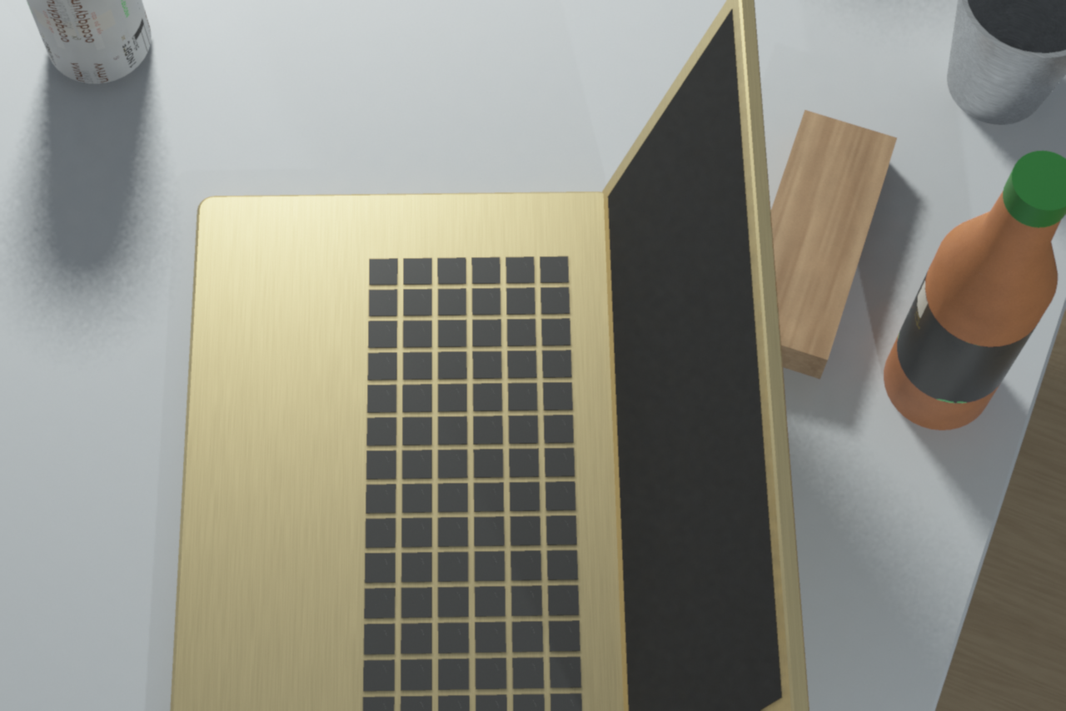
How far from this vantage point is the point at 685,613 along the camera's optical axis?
0.90m

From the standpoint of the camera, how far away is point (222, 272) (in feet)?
3.52

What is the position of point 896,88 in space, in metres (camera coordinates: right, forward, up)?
(0.214, 1.140, 0.157)

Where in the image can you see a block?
[823,231]

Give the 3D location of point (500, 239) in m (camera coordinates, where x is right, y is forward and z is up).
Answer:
(-0.018, 1.084, 0.065)

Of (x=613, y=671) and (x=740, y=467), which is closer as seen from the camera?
(x=740, y=467)

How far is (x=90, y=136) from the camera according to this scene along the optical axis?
112.0 centimetres

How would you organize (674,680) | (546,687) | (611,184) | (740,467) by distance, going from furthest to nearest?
1. (611,184)
2. (546,687)
3. (674,680)
4. (740,467)

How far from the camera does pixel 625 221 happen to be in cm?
104.9

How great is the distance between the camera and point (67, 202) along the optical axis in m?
1.10

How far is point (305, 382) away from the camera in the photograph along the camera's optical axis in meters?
1.05

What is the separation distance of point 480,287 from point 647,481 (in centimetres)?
16.6

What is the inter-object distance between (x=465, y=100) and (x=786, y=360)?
9.69 inches

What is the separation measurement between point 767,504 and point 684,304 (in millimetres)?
156

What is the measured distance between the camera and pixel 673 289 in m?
0.96

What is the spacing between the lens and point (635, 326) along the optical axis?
101.4cm

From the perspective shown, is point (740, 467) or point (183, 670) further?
point (183, 670)

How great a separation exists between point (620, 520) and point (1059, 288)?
0.954ft
